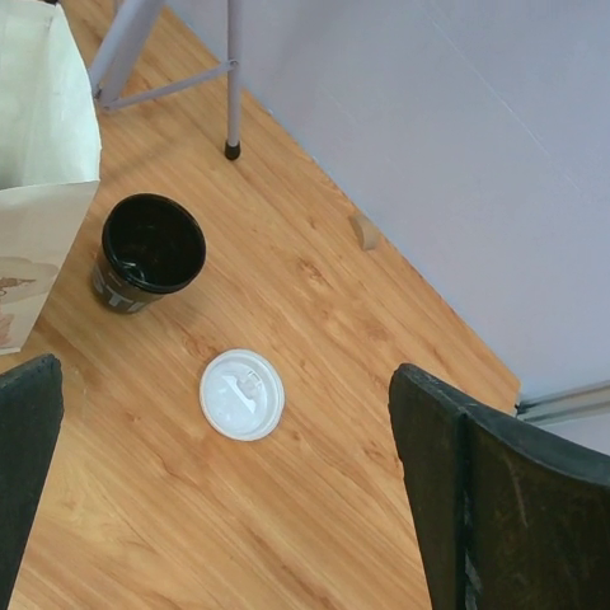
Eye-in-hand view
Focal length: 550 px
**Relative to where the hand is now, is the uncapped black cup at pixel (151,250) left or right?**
The answer is left.

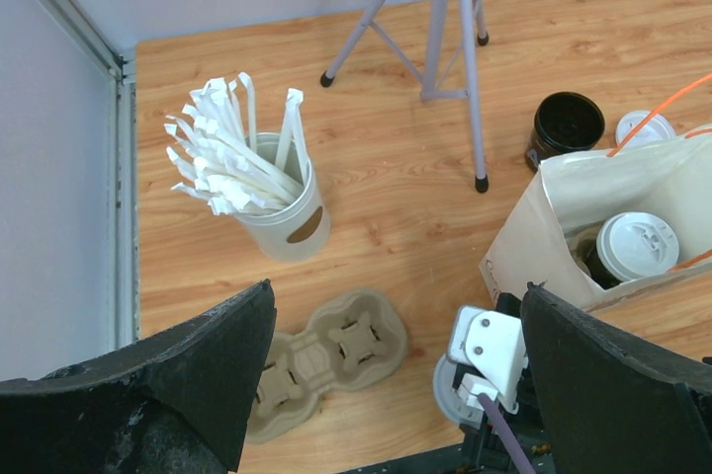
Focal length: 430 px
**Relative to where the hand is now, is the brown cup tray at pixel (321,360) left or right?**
The answer is left.

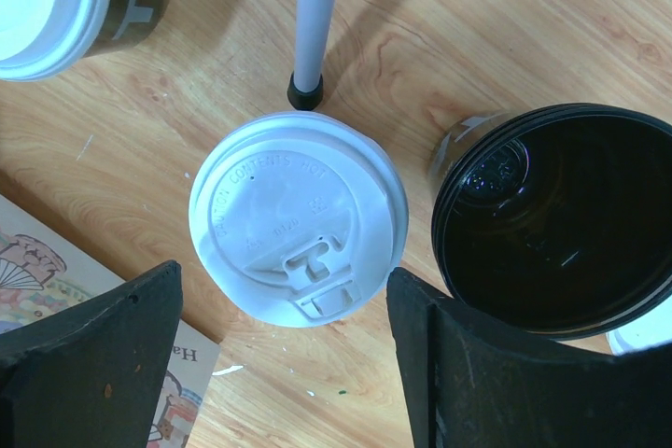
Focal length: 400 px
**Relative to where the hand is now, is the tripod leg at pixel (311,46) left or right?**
The answer is right.

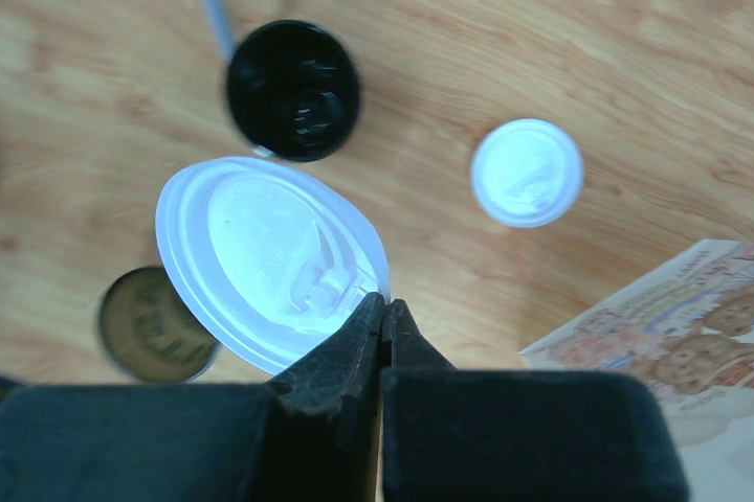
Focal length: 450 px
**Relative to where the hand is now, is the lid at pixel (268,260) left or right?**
The answer is left.

